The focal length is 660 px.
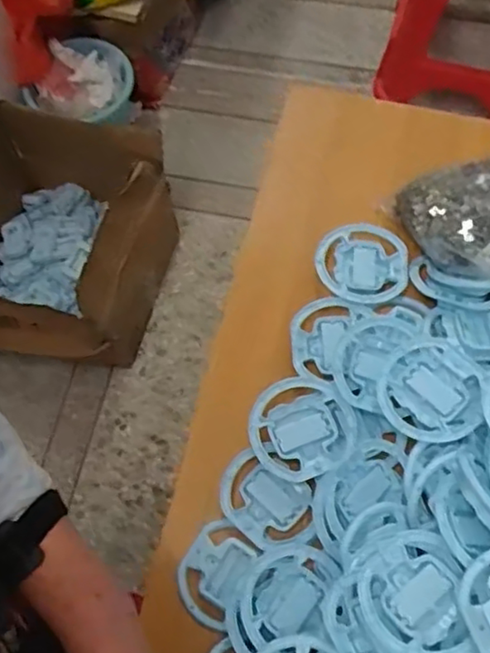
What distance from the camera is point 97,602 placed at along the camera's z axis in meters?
0.398

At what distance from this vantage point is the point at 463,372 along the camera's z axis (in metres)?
0.676

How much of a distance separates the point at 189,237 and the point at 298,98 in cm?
87.8

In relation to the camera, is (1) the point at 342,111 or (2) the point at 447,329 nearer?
(2) the point at 447,329

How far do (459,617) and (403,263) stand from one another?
1.242ft

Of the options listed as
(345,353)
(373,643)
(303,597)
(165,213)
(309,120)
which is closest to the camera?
(373,643)

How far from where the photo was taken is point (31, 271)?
1602 millimetres

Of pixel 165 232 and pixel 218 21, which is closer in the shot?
pixel 165 232

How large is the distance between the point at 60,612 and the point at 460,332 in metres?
0.490

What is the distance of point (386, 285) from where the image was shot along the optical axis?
752mm

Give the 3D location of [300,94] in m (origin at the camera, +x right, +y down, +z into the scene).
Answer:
(0.075, -0.319, 0.929)

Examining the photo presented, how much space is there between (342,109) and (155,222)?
2.607 ft

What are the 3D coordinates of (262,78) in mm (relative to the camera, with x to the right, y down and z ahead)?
(55, -788, 2139)

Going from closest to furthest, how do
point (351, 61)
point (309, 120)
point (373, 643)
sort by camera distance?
point (373, 643)
point (309, 120)
point (351, 61)

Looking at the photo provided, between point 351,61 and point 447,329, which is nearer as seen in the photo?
point 447,329

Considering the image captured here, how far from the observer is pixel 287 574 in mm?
623

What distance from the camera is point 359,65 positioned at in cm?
209.0

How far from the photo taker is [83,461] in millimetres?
1521

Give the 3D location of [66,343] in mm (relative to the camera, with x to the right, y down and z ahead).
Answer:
(-384, 38, 1403)

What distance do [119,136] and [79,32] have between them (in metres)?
0.494

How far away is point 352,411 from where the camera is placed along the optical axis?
68.2 centimetres

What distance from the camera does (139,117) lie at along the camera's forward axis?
2065mm

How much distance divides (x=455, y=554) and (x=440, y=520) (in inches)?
1.23
